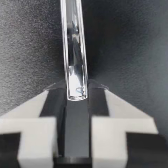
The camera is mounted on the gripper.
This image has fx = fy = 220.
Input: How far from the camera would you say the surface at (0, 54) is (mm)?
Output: That's 166 millimeters.
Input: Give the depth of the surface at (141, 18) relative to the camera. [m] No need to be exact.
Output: 0.15 meters or so.
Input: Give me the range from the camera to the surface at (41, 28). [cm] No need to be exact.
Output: I'd estimate 16 centimeters.
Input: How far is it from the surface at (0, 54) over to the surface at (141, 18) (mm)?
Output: Roughly 104 millimeters in a straight line.
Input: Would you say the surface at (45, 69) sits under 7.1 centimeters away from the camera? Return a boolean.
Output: False
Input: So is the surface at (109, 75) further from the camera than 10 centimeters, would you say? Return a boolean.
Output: True
